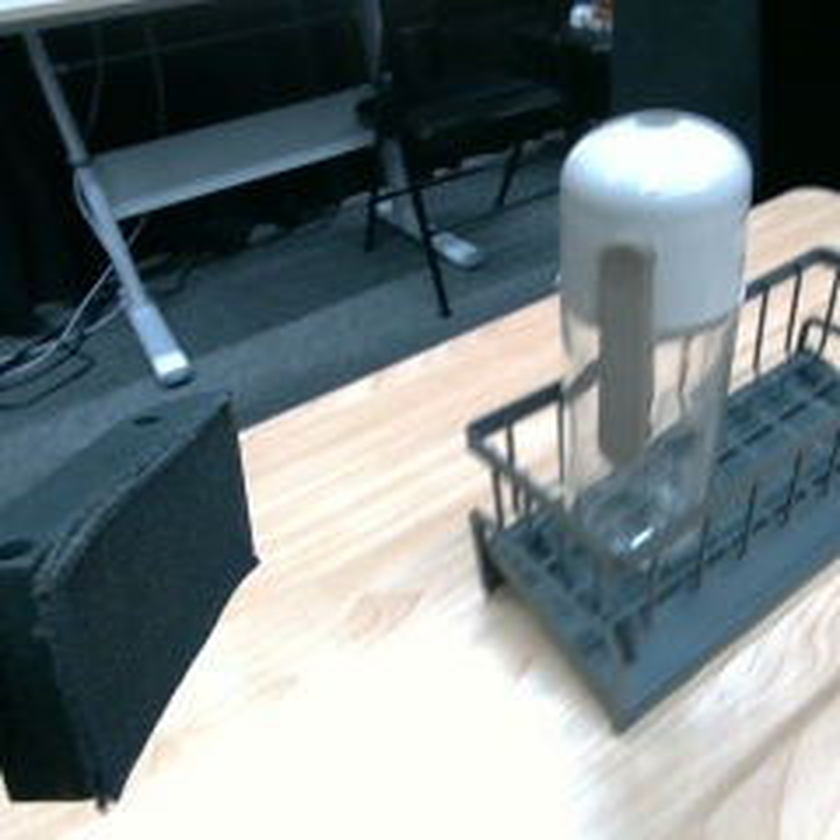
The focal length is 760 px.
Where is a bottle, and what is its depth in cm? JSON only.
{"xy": [656, 176], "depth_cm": 21.4}
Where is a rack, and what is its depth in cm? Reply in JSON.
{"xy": [803, 498], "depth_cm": 37.1}
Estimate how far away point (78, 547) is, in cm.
6.5
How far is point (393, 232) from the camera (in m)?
2.176
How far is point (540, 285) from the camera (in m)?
1.865
